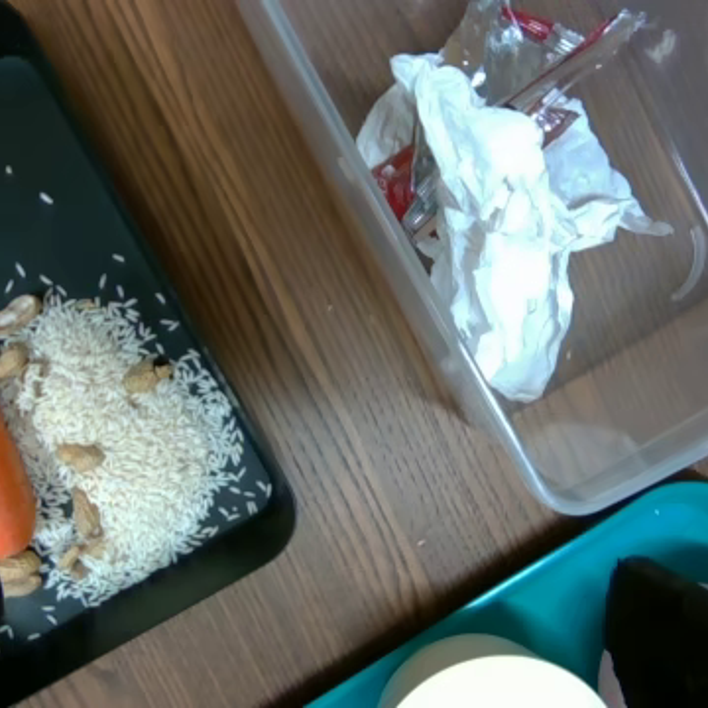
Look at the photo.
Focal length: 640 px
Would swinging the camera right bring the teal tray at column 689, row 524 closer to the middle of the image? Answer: yes
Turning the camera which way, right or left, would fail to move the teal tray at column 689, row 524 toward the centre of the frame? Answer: left
